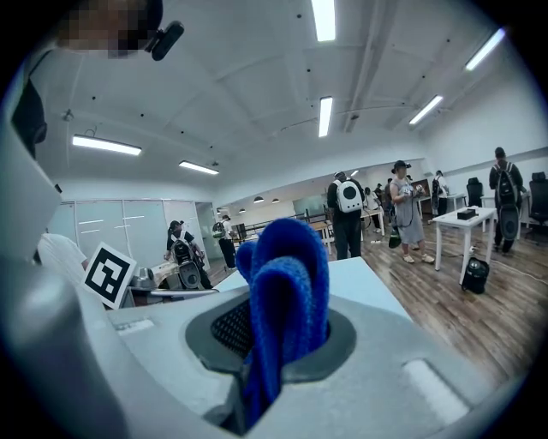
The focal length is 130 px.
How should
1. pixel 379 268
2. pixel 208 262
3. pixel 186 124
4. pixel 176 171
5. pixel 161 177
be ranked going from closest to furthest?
pixel 379 268 < pixel 186 124 < pixel 161 177 < pixel 176 171 < pixel 208 262

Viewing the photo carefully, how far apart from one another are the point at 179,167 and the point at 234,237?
2.833 m

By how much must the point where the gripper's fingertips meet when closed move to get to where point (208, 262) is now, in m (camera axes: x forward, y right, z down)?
(3.903, -2.276, 1.368)

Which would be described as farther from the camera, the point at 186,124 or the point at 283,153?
the point at 283,153

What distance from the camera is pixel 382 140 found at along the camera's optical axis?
3.103m

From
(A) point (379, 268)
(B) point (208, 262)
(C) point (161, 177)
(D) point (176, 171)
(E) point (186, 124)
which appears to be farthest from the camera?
(B) point (208, 262)

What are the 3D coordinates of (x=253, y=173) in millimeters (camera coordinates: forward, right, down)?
(4341, -790, -1658)

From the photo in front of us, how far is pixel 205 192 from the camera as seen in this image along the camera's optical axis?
14.535 ft

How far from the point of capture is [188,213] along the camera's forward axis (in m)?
3.600

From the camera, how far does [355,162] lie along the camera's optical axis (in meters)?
3.483

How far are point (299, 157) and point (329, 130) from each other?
129.7cm

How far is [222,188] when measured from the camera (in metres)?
4.735

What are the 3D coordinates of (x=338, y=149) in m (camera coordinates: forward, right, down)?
(3.564, 1.995, -2.261)

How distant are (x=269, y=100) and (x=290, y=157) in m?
1.946

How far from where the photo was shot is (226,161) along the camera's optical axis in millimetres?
4244

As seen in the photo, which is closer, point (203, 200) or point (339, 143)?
point (339, 143)

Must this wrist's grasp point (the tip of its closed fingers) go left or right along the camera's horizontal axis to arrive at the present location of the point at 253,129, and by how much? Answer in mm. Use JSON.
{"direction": "left", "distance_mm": 577}

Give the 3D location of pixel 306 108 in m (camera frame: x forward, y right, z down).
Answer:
(2.492, 0.753, -2.706)

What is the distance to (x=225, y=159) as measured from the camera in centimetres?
415.7

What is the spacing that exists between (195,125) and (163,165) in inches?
62.15

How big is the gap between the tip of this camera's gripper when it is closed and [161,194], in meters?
4.138

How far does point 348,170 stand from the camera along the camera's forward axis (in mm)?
3580

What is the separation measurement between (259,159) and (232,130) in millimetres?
1440

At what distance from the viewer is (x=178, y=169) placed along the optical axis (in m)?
3.321

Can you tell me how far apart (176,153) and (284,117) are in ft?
10.041

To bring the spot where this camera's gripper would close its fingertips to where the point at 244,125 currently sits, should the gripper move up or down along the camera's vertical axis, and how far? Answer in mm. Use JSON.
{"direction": "up", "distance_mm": 2490}
